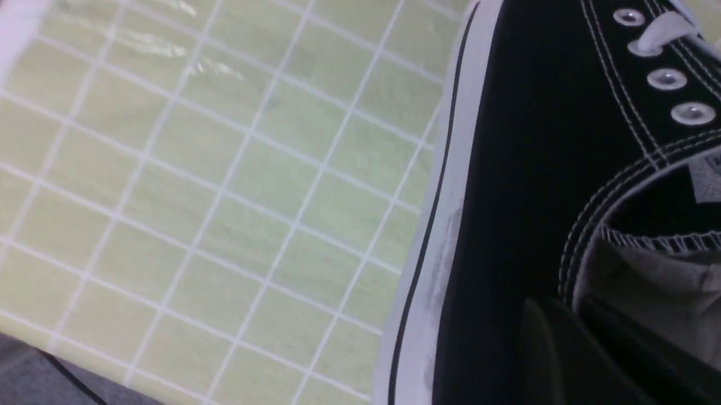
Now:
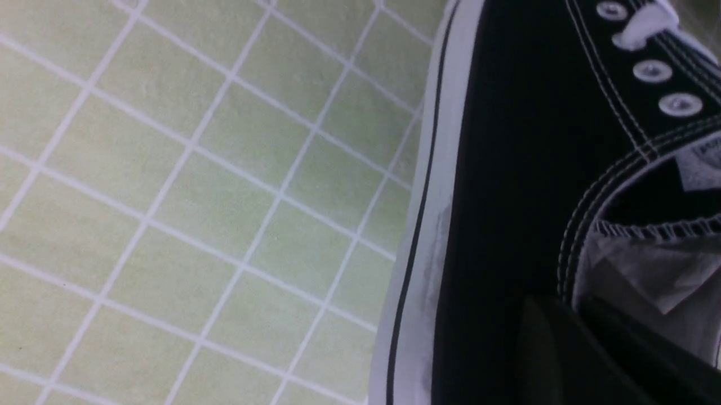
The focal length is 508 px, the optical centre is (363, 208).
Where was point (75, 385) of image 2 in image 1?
[325, 376]
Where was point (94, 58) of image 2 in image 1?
[325, 143]
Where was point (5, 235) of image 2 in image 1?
[277, 273]
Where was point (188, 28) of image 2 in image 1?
[388, 110]
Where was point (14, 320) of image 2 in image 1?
[285, 330]
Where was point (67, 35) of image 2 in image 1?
[307, 130]
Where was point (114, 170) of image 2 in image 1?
[342, 223]
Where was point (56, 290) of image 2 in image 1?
[310, 310]
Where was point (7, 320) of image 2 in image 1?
[281, 330]
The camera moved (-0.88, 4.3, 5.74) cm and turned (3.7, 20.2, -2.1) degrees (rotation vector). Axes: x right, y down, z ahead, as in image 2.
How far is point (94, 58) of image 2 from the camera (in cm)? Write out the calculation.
Match in image 1: (325, 143)
Lens distortion: small
Corrected for the turn = (325, 143) rotated by (-3.7, -20.2, 2.1) degrees = (135, 167)
Shift in y = 167 - 58 = 109 px
Pixels from centre = 167 - 208 = -41 px
Depth = (focal length * move down - pixels from centre * move ahead) / shift = (508 * 4.3 - (-41) * 5.74) / 109 = (2184.4 - (-235.34)) / 109 = 2419.74 / 109 = 22.2 cm
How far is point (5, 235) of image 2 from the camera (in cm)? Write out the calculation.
Match in image 1: (277, 273)
Lens distortion: small
Corrected for the turn = (277, 273) rotated by (-3.7, -20.2, 2.1) degrees = (66, 311)
Shift in y = 311 - 235 = 76 px
Pixels from centre = 311 - 208 = 103 px
Depth = (focal length * move down - pixels from centre * move ahead) / shift = (508 * 4.3 - 103 * 5.74) / 76 = (2184.4 - 591.22) / 76 = 1593.18 / 76 = 21.0 cm
